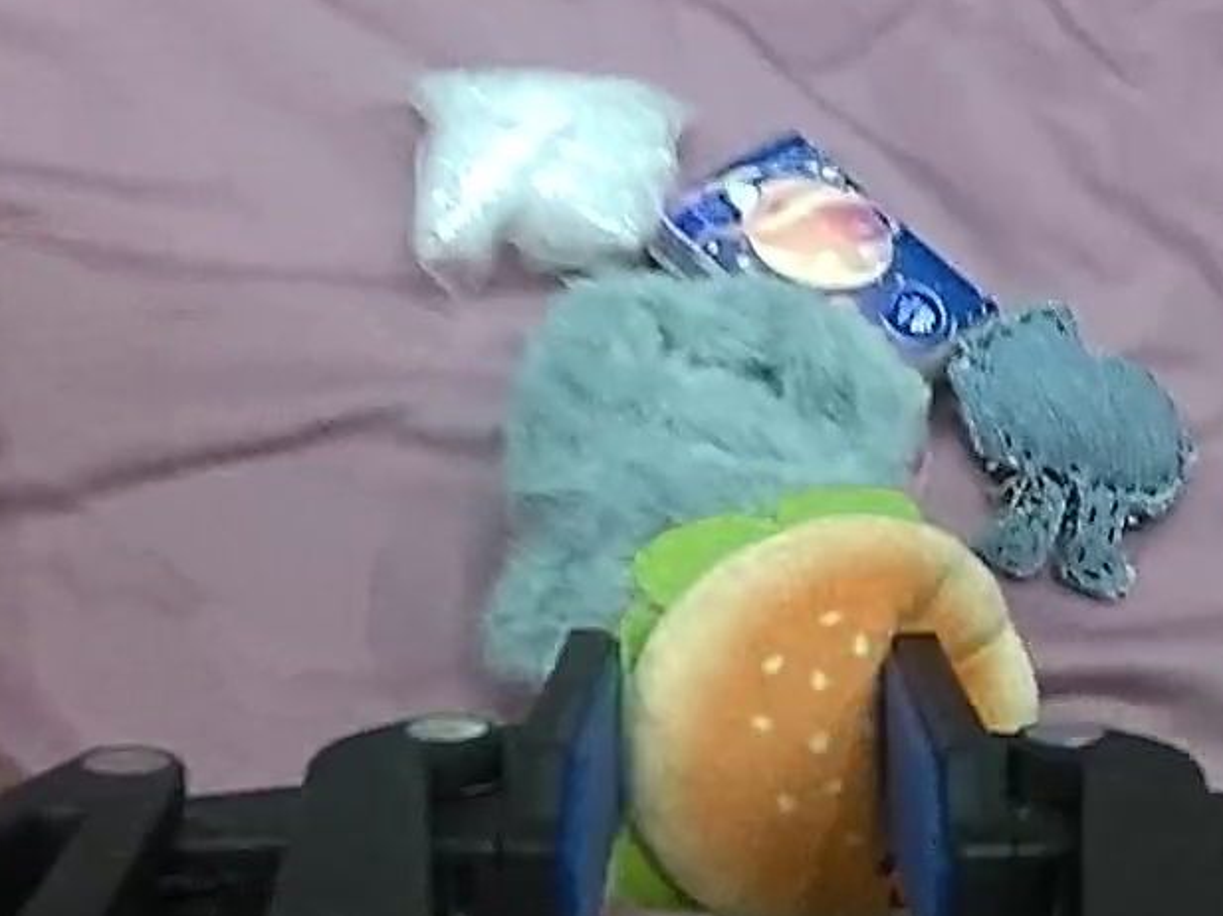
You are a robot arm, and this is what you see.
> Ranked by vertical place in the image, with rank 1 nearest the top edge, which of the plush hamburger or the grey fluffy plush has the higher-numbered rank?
The plush hamburger
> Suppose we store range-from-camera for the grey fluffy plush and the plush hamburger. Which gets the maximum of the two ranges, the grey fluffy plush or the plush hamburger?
The grey fluffy plush
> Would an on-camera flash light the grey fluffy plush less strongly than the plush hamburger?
Yes
